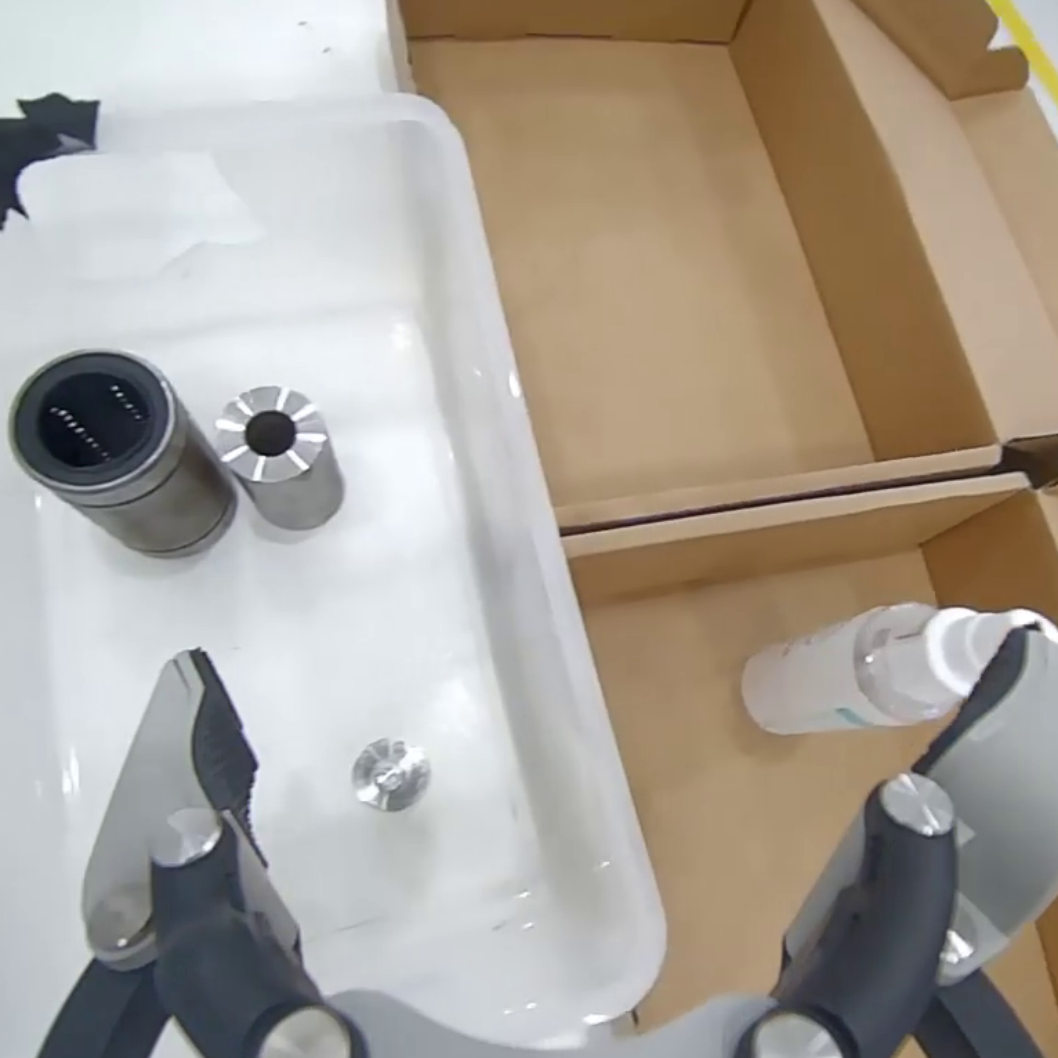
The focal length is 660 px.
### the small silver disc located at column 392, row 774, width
Roughly 2.6 centimetres.

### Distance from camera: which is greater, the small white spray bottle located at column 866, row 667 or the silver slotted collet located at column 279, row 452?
The silver slotted collet sits farther back.

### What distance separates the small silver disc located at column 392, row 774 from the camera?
About 22.1 centimetres from the camera.

